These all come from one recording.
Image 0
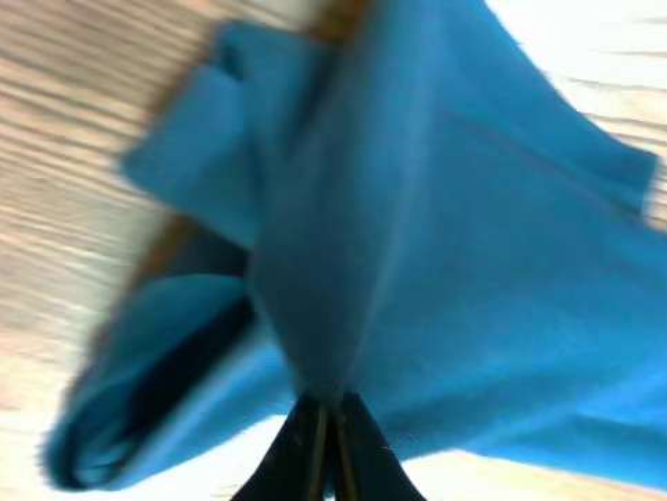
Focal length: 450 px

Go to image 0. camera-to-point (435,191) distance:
19 cm
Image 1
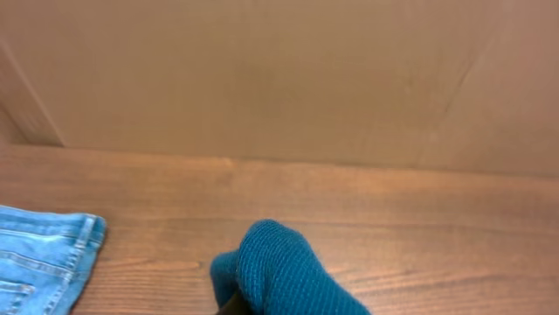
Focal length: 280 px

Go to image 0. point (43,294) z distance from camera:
20 cm
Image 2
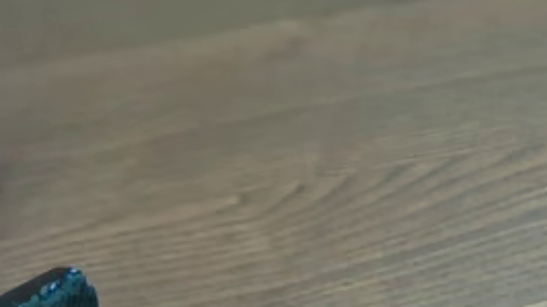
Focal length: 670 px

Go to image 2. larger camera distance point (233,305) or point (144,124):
point (144,124)
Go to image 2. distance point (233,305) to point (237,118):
18 cm
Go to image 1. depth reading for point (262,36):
46 cm
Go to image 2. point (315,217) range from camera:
39 cm
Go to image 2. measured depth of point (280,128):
47 cm
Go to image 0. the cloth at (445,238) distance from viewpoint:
20 cm
